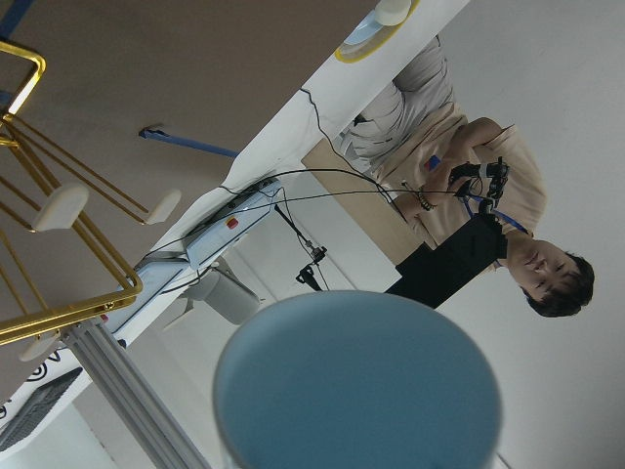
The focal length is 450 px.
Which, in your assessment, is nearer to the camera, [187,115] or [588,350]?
[187,115]

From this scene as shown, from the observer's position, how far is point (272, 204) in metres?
1.328

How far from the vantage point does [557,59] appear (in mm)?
2213

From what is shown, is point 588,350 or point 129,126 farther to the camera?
point 588,350

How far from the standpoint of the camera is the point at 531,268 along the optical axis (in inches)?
53.81

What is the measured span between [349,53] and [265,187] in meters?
0.450

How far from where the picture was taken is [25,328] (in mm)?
218

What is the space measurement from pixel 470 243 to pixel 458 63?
1.554m

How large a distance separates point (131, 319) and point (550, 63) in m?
2.214

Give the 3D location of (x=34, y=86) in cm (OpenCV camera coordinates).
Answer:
(-20.1, -10.9, 32.7)

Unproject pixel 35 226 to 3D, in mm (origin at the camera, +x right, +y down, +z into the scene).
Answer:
(-117, -4, 191)

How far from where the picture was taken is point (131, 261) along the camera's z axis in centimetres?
71.1

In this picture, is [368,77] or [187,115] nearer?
[187,115]

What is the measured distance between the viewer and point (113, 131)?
431 mm

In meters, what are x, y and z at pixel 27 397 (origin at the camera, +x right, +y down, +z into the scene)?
(-0.788, 0.446, 1.249)

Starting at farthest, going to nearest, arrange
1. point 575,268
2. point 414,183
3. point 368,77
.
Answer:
point 414,183
point 575,268
point 368,77

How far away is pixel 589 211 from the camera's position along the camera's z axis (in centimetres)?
222.9

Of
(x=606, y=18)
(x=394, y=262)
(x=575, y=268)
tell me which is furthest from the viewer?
(x=606, y=18)

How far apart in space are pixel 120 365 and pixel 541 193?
1.399m

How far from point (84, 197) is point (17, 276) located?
40.2cm

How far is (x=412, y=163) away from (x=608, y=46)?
1.404 meters

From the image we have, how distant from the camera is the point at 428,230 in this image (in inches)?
62.17

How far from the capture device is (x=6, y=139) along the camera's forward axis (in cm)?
32.3
